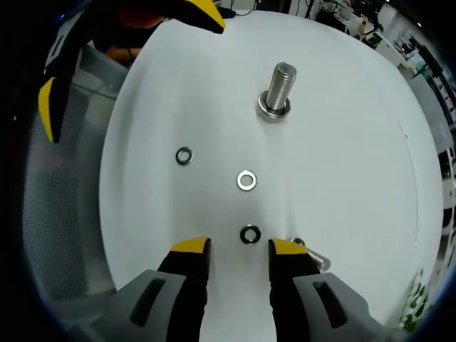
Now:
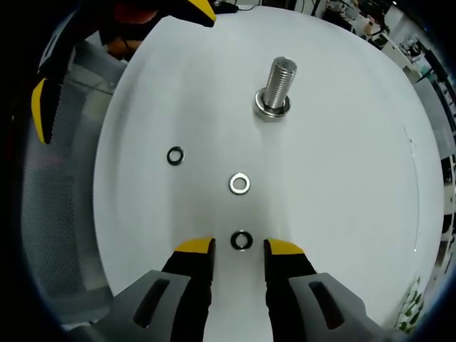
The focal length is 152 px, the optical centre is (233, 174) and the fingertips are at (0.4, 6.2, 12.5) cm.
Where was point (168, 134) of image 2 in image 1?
[173, 135]
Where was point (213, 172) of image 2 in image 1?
[220, 170]
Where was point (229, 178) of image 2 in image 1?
[236, 176]
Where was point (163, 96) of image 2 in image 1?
[167, 99]
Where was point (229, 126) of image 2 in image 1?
[233, 127]
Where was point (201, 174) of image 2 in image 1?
[209, 172]
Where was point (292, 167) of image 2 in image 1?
[295, 164]
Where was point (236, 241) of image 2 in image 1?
[245, 235]
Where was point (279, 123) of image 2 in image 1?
[281, 123]
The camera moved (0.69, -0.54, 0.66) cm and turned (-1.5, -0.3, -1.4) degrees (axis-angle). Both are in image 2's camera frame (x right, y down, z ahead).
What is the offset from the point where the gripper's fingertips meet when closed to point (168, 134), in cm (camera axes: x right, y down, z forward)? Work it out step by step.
Same point in image 1: (173, 135)
Lens distortion: small
Corrected for the turn = (173, 135) rotated by (1.5, 0.3, 1.4) degrees = (175, 129)
Shift in x = 175 - 168 = 7 px, too small to triangulate
Depth by eye ≈ 14.5 cm
Right of the camera ≈ -6.8 cm
Down from the camera ≈ -4.2 cm
Offset = (right, down, depth) - fingertips = (-6.8, -4.2, 14.5) - (0.4, 6.2, 12.5) = (-7.2, -10.4, 2.0) cm
Would the fingertips close on that exact spot? no
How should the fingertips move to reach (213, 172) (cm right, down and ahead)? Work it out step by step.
Same point in image 1: (220, 170)
Lens distortion: small
Corrected for the turn = (220, 170) rotated by (1.5, 0.3, 1.4) degrees = (221, 166)
Shift in x = 221 - 213 = 8 px, too small to triangulate
Depth by eye ≈ 13.6 cm
Right of the camera = (x - centre x) * depth / focal length = (213 - 233) * 13.6 / 152 = -1.8 cm
Down from the camera = (y - centre y) * depth / focal length = (172 - 174) * 13.6 / 152 = -0.2 cm
Offset = (right, down, depth) - fingertips = (-1.8, -0.2, 13.6) - (0.4, 6.2, 12.5) = (-2.2, -6.4, 1.1) cm
Would the fingertips close on that exact spot? no
